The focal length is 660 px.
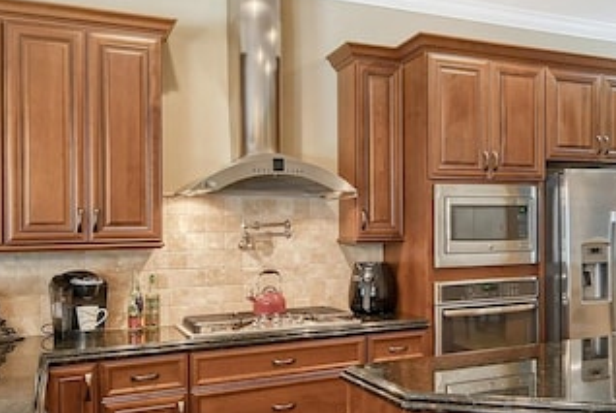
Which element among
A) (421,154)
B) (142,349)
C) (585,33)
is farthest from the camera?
(585,33)

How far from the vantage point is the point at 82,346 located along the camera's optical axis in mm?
3163

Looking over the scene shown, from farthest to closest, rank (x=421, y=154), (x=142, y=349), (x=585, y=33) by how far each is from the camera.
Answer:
(x=585, y=33) → (x=421, y=154) → (x=142, y=349)

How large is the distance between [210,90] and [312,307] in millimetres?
1426

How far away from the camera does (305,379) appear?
3.40 metres

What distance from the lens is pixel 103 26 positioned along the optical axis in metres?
3.46

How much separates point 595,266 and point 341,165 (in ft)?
5.61

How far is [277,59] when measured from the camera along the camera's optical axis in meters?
3.85

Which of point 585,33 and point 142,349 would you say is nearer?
point 142,349

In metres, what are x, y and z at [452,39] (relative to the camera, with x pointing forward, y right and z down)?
(3.77, 0.84, -0.96)

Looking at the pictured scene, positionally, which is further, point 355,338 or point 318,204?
point 318,204

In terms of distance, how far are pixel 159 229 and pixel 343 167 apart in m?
1.20

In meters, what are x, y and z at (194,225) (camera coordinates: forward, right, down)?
(3.90, -0.63, 0.12)

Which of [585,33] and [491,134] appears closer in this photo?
[491,134]

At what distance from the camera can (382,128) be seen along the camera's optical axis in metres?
4.00

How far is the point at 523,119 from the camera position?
13.1ft

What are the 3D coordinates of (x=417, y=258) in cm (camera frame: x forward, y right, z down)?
(384, 65, 31)

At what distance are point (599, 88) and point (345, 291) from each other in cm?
213

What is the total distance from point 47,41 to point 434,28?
245 cm

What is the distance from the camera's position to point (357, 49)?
3946 millimetres

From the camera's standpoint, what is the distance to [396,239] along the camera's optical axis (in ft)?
13.2

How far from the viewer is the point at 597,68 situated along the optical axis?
13.7 ft

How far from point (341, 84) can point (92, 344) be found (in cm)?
210
